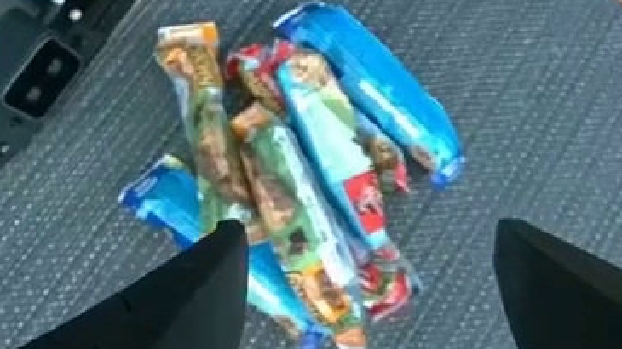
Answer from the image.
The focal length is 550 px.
- Which is nearer in depth, the spot at pixel <478, 45> or the spot at pixel <314, 295>?
Options: the spot at pixel <478, 45> | the spot at pixel <314, 295>
- the spot at pixel <314, 295>
- Can you tell how far the spot at pixel <612, 249> is from the camera?
Options: 646 mm | 169 mm | 330 mm | 86 mm
- 330 mm
- Where along the depth axis is the spot at pixel <391, 94>, counting from the camera?
Options: 145 mm | 307 mm | 68 mm
- 307 mm
- Is the spot at pixel <17, 283> less than 220 mm away from where the picture was taken?
Options: No | Yes
- No
